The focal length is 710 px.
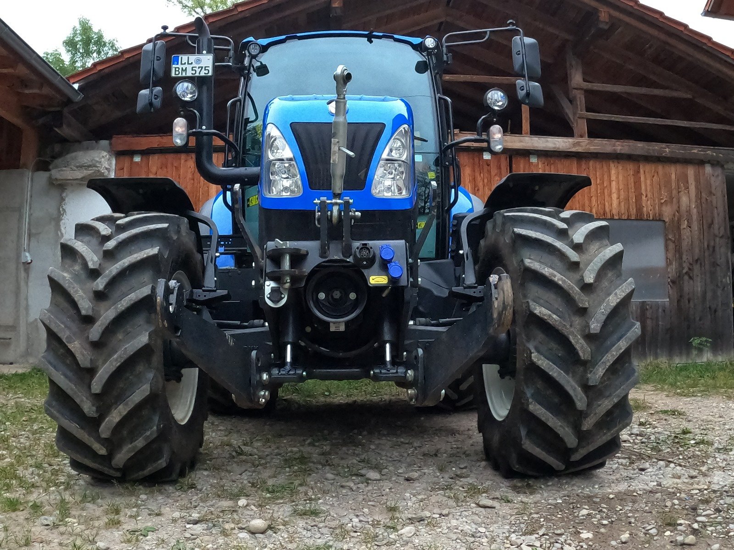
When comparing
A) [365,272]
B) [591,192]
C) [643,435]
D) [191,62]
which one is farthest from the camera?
[591,192]

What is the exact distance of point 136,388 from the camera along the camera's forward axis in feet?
9.93

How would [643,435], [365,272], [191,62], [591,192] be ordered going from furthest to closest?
[591,192] > [643,435] > [191,62] > [365,272]

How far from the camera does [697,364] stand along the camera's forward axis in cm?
905

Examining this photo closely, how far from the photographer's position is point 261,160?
3375 millimetres

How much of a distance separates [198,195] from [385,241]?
20.9ft

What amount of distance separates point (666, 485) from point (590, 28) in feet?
25.0

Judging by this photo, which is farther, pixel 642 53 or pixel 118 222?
pixel 642 53

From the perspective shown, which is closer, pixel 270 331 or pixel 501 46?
pixel 270 331

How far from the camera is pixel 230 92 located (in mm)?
9703

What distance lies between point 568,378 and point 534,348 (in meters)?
0.19

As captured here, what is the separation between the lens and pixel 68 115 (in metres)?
8.52

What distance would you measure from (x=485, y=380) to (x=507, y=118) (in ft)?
30.8

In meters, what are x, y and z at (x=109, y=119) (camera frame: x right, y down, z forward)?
(-3.29, -1.98, 9.02)

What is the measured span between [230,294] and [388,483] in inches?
50.4

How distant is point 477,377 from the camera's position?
3764 millimetres

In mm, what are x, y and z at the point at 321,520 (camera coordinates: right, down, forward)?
(-185, 1004, 2885)

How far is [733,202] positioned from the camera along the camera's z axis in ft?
44.3

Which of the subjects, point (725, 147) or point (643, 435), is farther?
point (725, 147)

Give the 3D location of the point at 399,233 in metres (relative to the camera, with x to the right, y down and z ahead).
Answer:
(0.16, -0.20, 3.39)

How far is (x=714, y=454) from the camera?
150 inches

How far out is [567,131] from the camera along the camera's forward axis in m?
11.9

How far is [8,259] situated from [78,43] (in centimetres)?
3127
